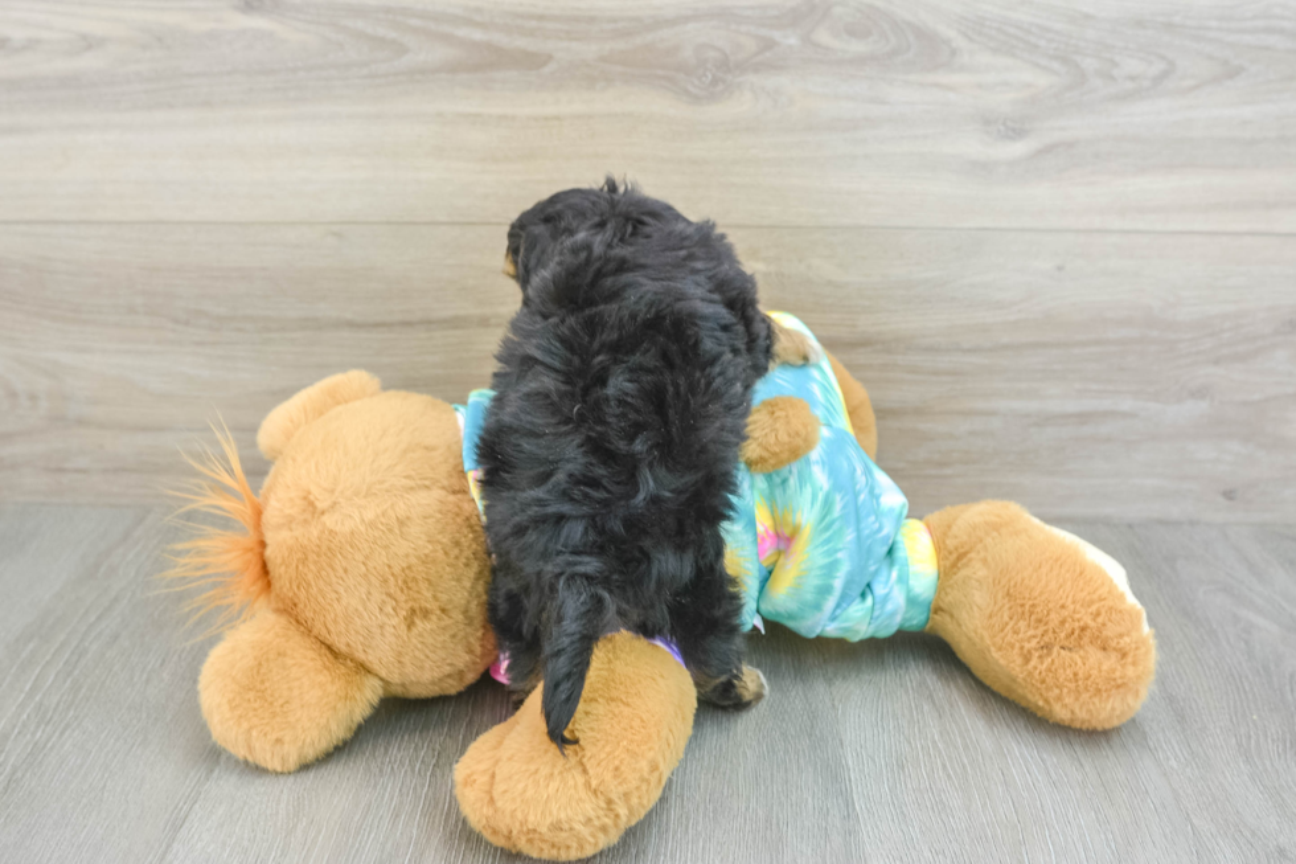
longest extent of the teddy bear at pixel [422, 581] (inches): 17.4
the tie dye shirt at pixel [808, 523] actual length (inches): 9.2
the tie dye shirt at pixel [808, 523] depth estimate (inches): 18.4
